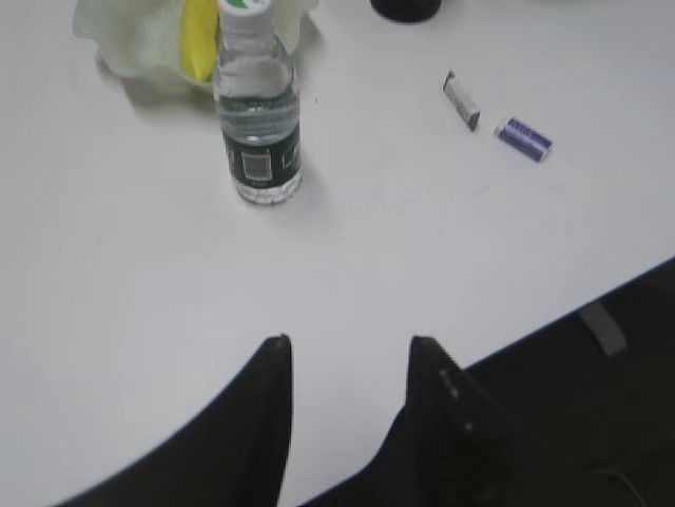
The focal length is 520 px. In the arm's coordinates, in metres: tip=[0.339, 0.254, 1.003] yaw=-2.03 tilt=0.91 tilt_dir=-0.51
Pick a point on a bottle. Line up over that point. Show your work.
Bottle: pixel (256, 92)
Where the gripper would land: (319, 486)
Offset right in the image ≈ -0.049 m
Offset up in the image ≈ 0.214 m
Image right, in the arm's axes = (cos(yaw), sin(yaw)) = (cos(-2.03), sin(-2.03)) = (-0.443, -0.896)
Image up, in the arm's axes = (-sin(yaw), cos(yaw)) = (0.896, -0.443)
Move = offset right · image right + offset up · image up = -0.049 · (-0.443, -0.896) + 0.214 · (0.896, -0.443) = (0.213, -0.051) m
Target = tip + move = (0.339, 0.254) + (0.213, -0.051) = (0.552, 0.203) m
Length of the move = √(0.213² + (-0.051)²) = 0.219 m
Lined up already (within 0.02 m)? 0.219 ≥ 0.02, so no
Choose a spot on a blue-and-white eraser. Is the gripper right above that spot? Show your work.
Blue-and-white eraser: pixel (512, 131)
Where the gripper would land: (319, 486)
Offset right in the image ≈ 0.168 m
Offset up in the image ≈ 0.293 m
Image right, in the arm's axes = (cos(yaw), sin(yaw)) = (cos(-2.03), sin(-2.03)) = (-0.443, -0.896)
Image up, in the arm's axes = (-sin(yaw), cos(yaw)) = (0.896, -0.443)
Move = offset right · image right + offset up · image up = 0.168 · (-0.443, -0.896) + 0.293 · (0.896, -0.443) = (0.188, -0.280) m
Target = tip + move = (0.339, 0.254) + (0.188, -0.280) = (0.527, -0.026) m
Length of the move = √(0.188² + (-0.280)²) = 0.337 m
Lined up (within 0.02 m)? 0.337 ≥ 0.02, so no
